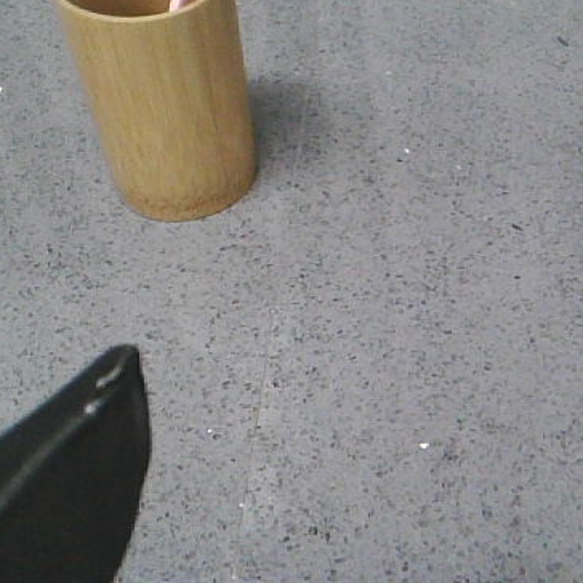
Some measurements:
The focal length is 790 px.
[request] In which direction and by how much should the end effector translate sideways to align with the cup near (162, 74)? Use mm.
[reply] left 92mm
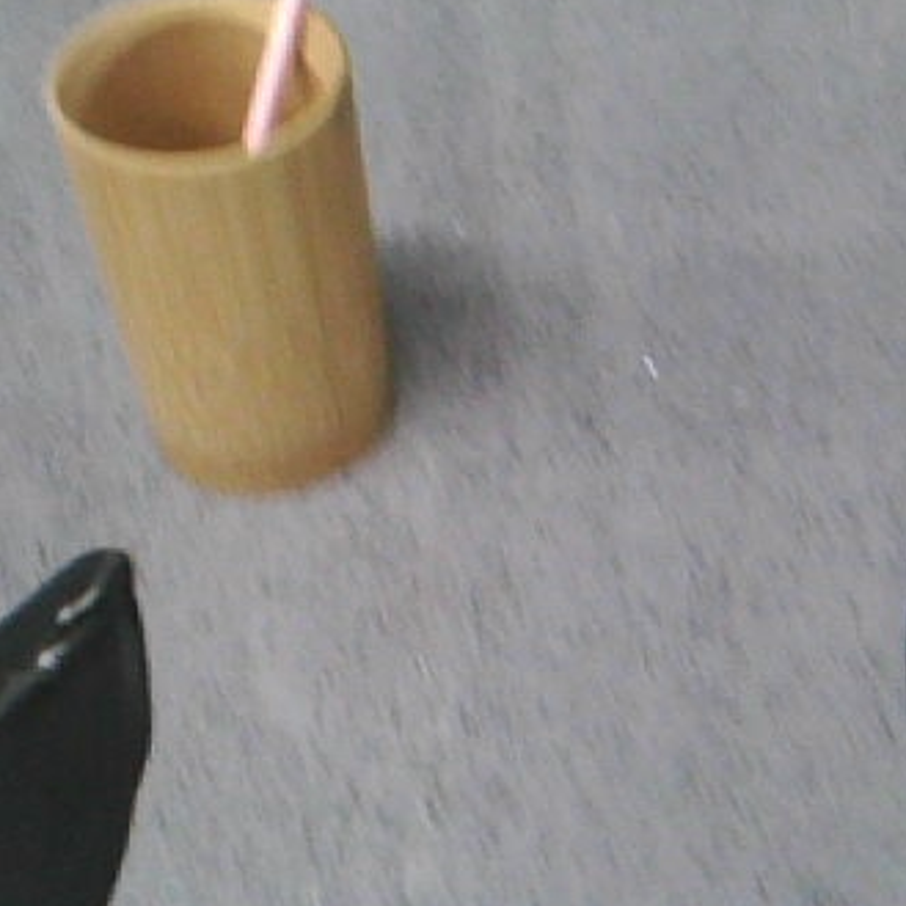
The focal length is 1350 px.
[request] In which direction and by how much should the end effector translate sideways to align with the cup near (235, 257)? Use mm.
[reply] left 76mm
